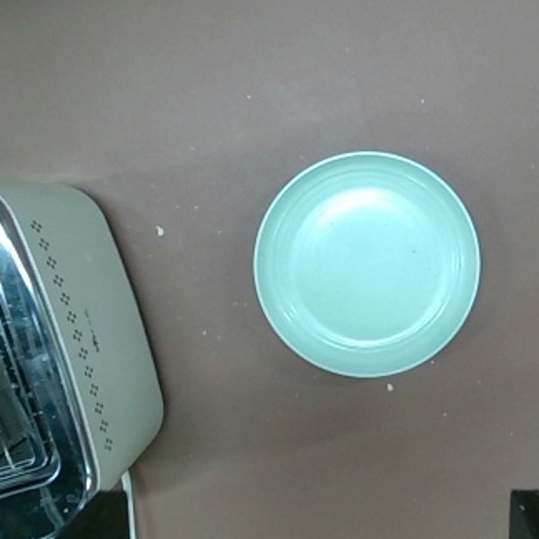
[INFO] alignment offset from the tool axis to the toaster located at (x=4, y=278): left: 22 centimeters, up: 3 centimeters
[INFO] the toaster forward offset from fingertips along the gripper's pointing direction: 24 centimeters
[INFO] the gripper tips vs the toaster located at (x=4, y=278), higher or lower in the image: lower
